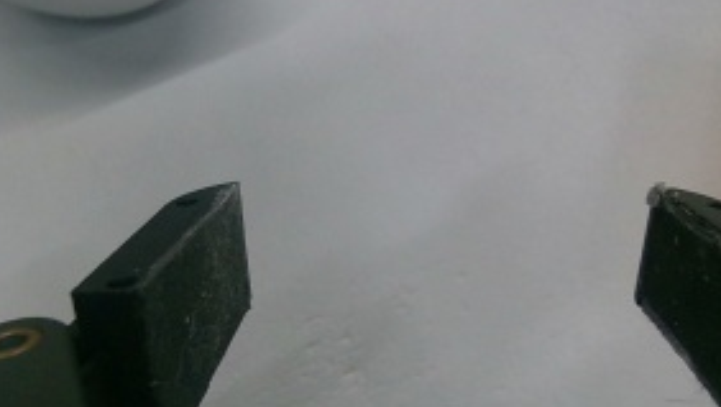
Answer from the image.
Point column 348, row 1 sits 203 millimetres from the camera.
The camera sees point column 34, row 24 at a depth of 193 millimetres.
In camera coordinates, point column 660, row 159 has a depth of 177 millimetres.
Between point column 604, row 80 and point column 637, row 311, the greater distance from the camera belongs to point column 604, row 80.
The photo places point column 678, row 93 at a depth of 190 millimetres.
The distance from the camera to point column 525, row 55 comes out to 195 millimetres.
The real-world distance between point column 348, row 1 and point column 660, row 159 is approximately 121 millimetres.
